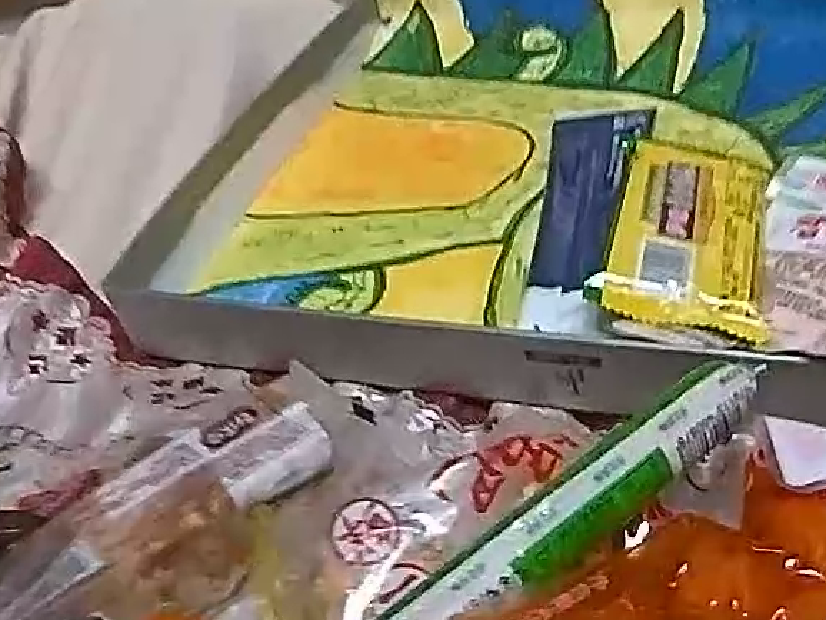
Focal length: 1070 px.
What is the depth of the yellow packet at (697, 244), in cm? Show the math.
True size ≈ 4.9 cm
Edges: (614, 226), (761, 258)
Size in the image = √((761 − 614)² + (258 − 226)²) = 150 px
Depth = focal length × true size ÷ size in the image = 1070 × 4.9 ÷ 150 = 35.0 cm
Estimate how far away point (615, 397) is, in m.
0.32
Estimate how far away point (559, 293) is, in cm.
35.7
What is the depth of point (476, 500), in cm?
24.8
